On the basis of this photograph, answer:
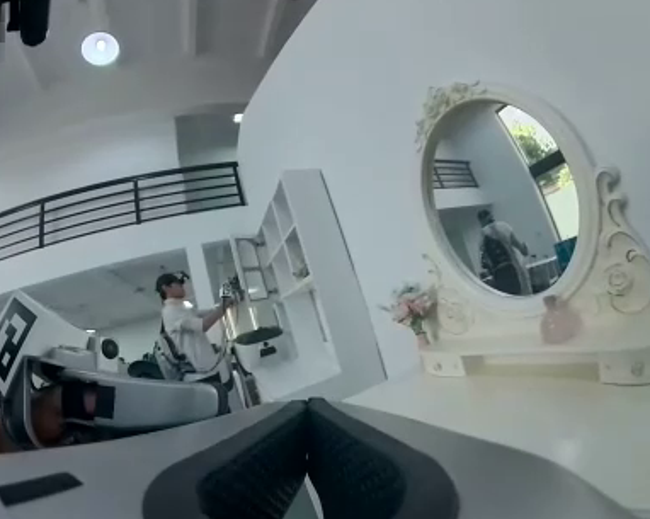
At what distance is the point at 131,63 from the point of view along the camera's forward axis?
355.5 centimetres

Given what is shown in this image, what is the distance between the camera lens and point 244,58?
171.12 inches

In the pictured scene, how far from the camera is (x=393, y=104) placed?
898mm

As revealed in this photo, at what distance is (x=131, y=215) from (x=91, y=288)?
4.635 ft

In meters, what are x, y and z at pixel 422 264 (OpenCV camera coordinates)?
(0.374, 0.017, 0.957)

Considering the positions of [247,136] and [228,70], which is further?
[228,70]

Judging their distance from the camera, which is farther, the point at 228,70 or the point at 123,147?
the point at 228,70

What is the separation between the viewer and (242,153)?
331.6 centimetres

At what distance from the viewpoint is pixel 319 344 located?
1750 mm

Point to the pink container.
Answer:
[555, 322]

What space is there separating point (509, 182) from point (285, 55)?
1.844 meters

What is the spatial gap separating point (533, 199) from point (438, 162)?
33.9cm

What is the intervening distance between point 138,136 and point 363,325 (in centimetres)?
471.2

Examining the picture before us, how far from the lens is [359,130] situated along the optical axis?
112.1cm

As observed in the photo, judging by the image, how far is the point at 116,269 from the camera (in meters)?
2.959

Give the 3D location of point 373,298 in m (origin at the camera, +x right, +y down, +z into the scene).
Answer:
(0.253, 0.202, 1.316)

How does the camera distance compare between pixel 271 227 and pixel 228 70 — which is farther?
pixel 228 70

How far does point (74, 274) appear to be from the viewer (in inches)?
100.81
